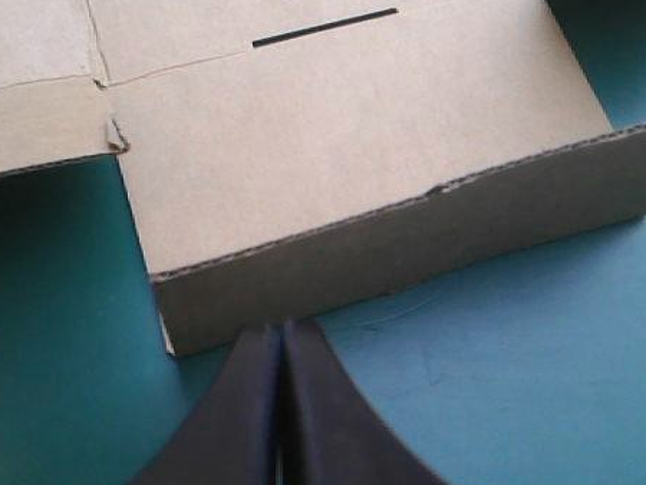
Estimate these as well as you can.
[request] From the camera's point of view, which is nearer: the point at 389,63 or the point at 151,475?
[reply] point at 151,475
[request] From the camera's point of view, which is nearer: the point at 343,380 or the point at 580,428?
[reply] point at 343,380
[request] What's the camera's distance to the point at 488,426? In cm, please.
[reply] 23.6
